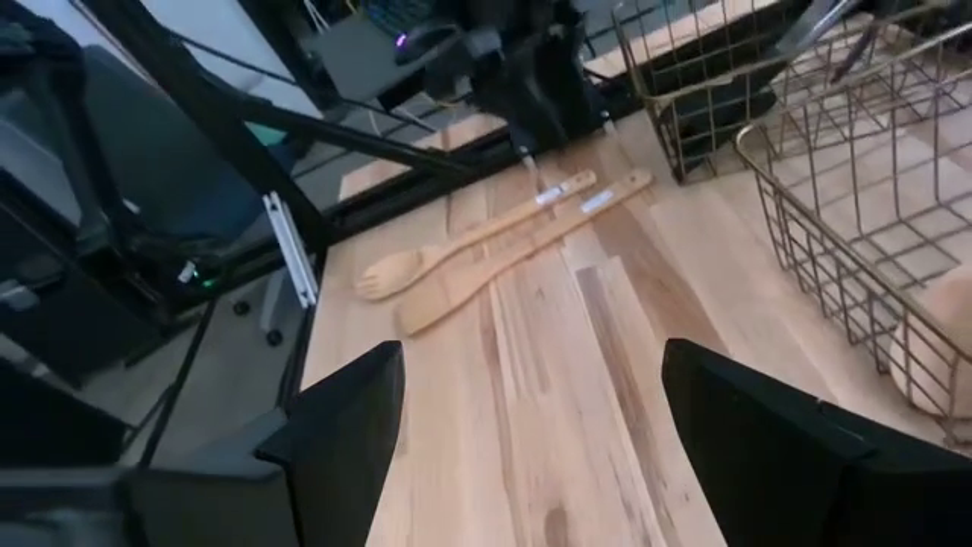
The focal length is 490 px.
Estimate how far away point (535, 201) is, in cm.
56.2
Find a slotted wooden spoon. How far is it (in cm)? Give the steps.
Position in the image: (389, 275)
Opposite edges: (356, 292), (593, 173)
Span in pixels = sqrt((593 - 356)^2 + (292 - 173)^2) = 265 px
Physical span ≈ 30.8 cm
Depth = focal length * physical span / span in pixels = 490 * 30.8 / 265 = 57.0 cm
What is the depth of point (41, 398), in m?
1.789
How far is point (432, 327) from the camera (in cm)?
50.0
